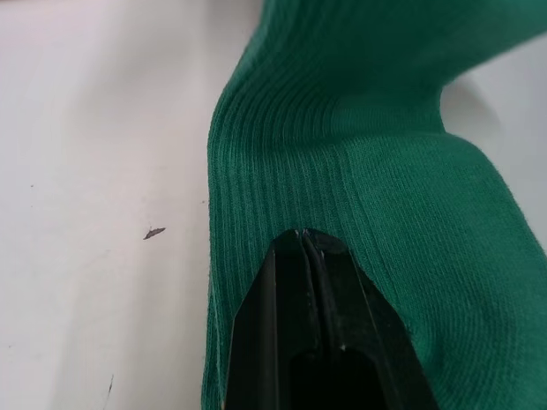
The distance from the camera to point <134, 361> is 9.0 cm.
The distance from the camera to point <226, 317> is 8.7 cm.
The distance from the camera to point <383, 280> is 8.9 cm.
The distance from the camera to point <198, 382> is 8.6 cm.
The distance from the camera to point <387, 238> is 9.5 cm.
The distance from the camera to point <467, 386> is 7.4 cm.
